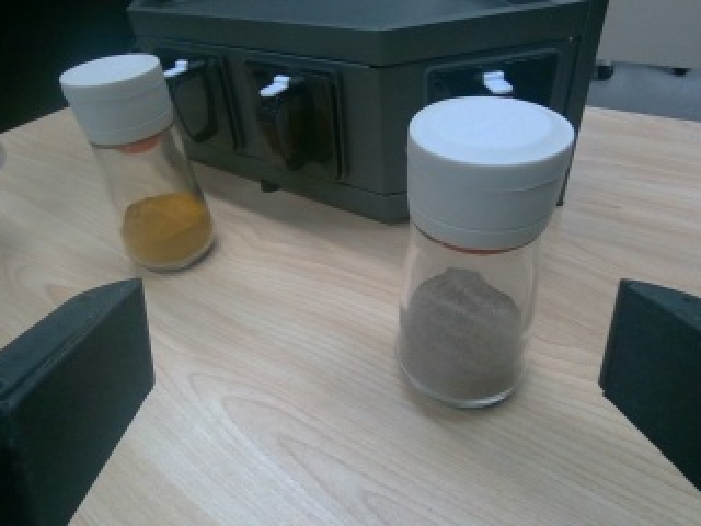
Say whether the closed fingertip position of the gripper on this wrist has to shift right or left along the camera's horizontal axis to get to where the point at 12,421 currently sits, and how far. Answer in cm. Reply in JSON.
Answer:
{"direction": "left", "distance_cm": 4.5}

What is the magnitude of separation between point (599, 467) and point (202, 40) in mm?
379

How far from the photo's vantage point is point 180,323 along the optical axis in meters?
0.302

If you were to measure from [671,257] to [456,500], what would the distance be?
0.224 m

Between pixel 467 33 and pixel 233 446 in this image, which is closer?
pixel 233 446

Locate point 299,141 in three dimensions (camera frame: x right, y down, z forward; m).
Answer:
(-0.037, -0.087, 0.342)

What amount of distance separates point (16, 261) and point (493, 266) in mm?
373

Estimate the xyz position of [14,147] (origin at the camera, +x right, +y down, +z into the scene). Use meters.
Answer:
(-0.408, -0.140, 0.560)

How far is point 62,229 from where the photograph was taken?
0.403 meters

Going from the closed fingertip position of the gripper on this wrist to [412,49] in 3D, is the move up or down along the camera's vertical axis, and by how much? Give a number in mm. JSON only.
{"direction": "up", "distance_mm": 134}

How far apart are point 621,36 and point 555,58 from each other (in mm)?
1310

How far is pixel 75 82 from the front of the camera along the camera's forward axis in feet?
0.865

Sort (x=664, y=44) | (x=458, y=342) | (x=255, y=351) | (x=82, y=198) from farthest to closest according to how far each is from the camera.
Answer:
(x=664, y=44) → (x=82, y=198) → (x=255, y=351) → (x=458, y=342)

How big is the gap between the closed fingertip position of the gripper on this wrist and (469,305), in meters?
0.098

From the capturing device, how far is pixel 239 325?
297mm

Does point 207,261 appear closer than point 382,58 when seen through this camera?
No

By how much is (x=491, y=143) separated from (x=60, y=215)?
403mm

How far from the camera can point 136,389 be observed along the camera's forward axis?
86 mm

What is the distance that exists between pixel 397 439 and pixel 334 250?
6.15 inches

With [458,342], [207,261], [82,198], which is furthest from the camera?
[82,198]

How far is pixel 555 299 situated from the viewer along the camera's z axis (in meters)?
0.295

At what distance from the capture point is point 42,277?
35.1 centimetres

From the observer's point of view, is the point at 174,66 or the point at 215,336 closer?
the point at 215,336

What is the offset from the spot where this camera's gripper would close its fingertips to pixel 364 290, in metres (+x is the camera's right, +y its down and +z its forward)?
(0.005, 0.011, 0.202)

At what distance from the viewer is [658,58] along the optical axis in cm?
132.4

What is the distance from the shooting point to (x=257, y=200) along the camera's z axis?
0.414 metres

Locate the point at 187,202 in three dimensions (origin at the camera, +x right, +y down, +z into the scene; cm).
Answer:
(-11.2, -4.1, 32.4)
